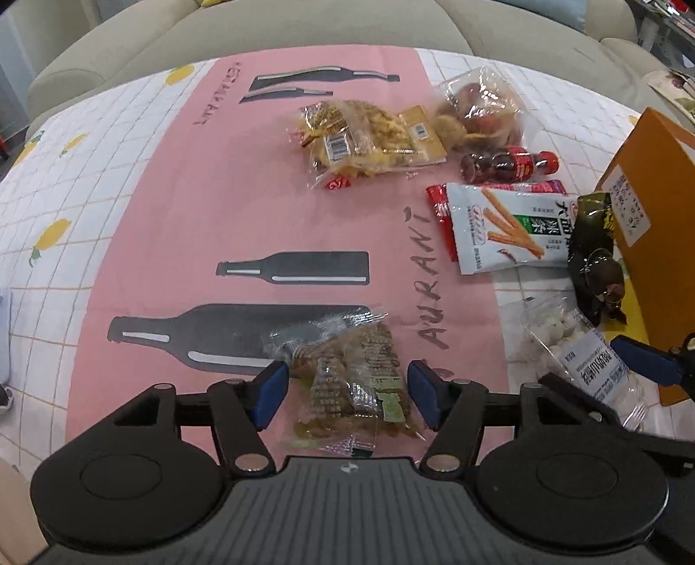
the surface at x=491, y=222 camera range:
203mm
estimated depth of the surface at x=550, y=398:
80mm
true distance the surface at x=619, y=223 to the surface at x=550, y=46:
554mm
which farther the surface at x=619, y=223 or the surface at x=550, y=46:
the surface at x=550, y=46
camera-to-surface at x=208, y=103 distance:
311mm
